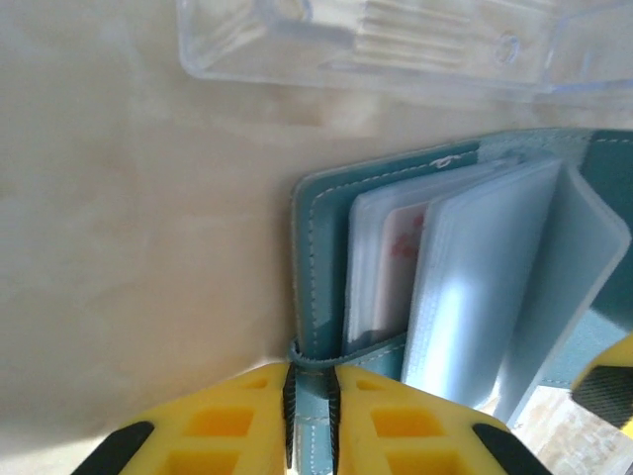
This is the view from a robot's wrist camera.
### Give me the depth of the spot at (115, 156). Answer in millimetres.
Its depth is about 64 millimetres.

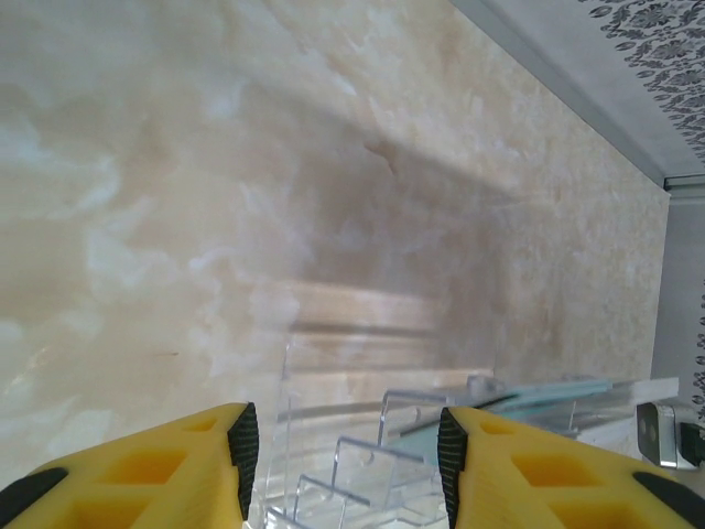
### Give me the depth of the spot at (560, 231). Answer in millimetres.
Its depth is about 401 millimetres.

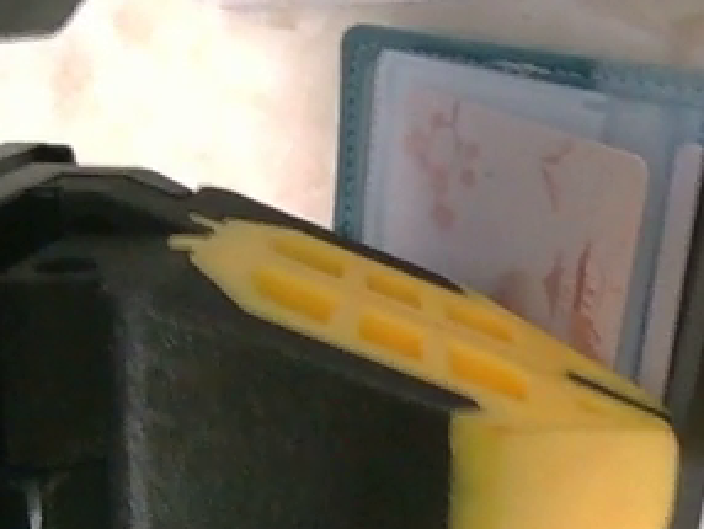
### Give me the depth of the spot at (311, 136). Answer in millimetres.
Its depth is about 210 millimetres.

